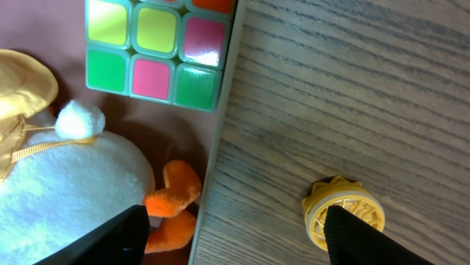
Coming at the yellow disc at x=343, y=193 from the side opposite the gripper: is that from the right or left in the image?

right

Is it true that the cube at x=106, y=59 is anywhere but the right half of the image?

yes

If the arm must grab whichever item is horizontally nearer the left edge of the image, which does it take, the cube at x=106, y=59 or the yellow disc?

the cube

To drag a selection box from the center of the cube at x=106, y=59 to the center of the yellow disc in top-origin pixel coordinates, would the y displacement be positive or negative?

positive

